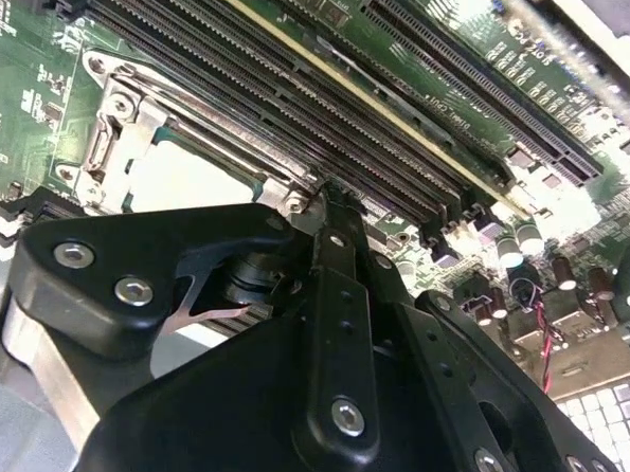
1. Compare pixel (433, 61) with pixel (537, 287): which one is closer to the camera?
Pixel (433, 61)
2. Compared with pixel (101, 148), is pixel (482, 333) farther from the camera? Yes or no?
No
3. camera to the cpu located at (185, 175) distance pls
About 15.2 centimetres
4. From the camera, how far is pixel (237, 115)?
About 13.9 centimetres
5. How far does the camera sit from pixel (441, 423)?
About 7.0 centimetres
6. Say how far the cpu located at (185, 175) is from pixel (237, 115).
About 3.1 centimetres
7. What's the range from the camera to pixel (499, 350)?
About 10.8 centimetres
